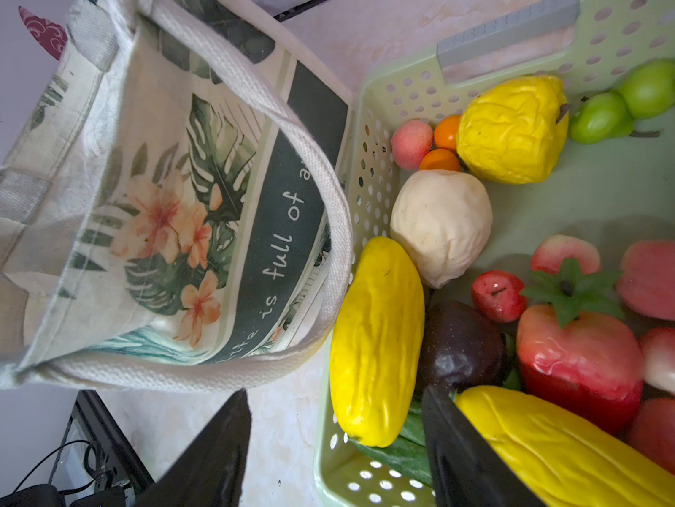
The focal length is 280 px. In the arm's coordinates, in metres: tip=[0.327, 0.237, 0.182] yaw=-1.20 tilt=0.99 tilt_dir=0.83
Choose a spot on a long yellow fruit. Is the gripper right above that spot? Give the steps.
Long yellow fruit: pixel (570, 462)
Where the gripper would land: (415, 385)
Error right in the picture ≈ 0.063 m
Error up in the picture ≈ -0.027 m
Picture right, in the arm's axes = (cos(yaw), sin(yaw)) = (cos(-1.20), sin(-1.20)) = (0.362, -0.932)
Picture up, in the arm's axes = (-sin(yaw), cos(yaw)) = (0.932, 0.362)
Move = error right * picture right + error up * picture up = 0.063 * (0.362, -0.932) + (-0.027) * (0.932, 0.362) = (-0.002, -0.068) m
Target = tip + move = (0.327, 0.237) + (-0.002, -0.068) = (0.325, 0.169) m
Distance to move = sqrt((-0.002)^2 + (-0.068)^2) = 0.068 m
Lined up (within 0.02 m)? 0.068 >= 0.02, so no
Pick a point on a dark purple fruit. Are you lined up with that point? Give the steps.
Dark purple fruit: pixel (463, 352)
Where the gripper would land: (415, 385)
Error right in the picture ≈ 0.024 m
Error up in the picture ≈ 0.015 m
Picture right, in the arm's axes = (cos(yaw), sin(yaw)) = (cos(-1.20), sin(-1.20)) = (0.362, -0.932)
Picture up, in the arm's axes = (-sin(yaw), cos(yaw)) = (0.932, 0.362)
Move = error right * picture right + error up * picture up = 0.024 * (0.362, -0.932) + 0.015 * (0.932, 0.362) = (0.023, -0.017) m
Target = tip + move = (0.327, 0.237) + (0.023, -0.017) = (0.350, 0.220) m
Distance to move = sqrt(0.023^2 + (-0.017)^2) = 0.029 m
Lined up (within 0.02 m)? 0.029 >= 0.02, so no
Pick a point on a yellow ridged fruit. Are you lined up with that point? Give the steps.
Yellow ridged fruit: pixel (382, 315)
Where the gripper would land: (415, 385)
Error right in the picture ≈ -0.012 m
Error up in the picture ≈ 0.036 m
Picture right, in the arm's axes = (cos(yaw), sin(yaw)) = (cos(-1.20), sin(-1.20)) = (0.362, -0.932)
Picture up, in the arm's axes = (-sin(yaw), cos(yaw)) = (0.932, 0.362)
Move = error right * picture right + error up * picture up = -0.012 * (0.362, -0.932) + 0.036 * (0.932, 0.362) = (0.029, 0.024) m
Target = tip + move = (0.327, 0.237) + (0.029, 0.024) = (0.356, 0.261) m
Distance to move = sqrt(0.029^2 + 0.024^2) = 0.038 m
Lined up (within 0.02 m)? 0.038 >= 0.02, so no
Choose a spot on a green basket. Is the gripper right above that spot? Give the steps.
Green basket: pixel (626, 191)
Where the gripper would land: (415, 385)
Error right in the picture ≈ 0.133 m
Error up in the picture ≈ 0.109 m
Picture right, in the arm's axes = (cos(yaw), sin(yaw)) = (cos(-1.20), sin(-1.20)) = (0.362, -0.932)
Picture up, in the arm's axes = (-sin(yaw), cos(yaw)) = (0.932, 0.362)
Move = error right * picture right + error up * picture up = 0.133 * (0.362, -0.932) + 0.109 * (0.932, 0.362) = (0.150, -0.084) m
Target = tip + move = (0.327, 0.237) + (0.150, -0.084) = (0.477, 0.153) m
Distance to move = sqrt(0.150^2 + (-0.084)^2) = 0.172 m
Lined up (within 0.02 m)? 0.172 >= 0.02, so no
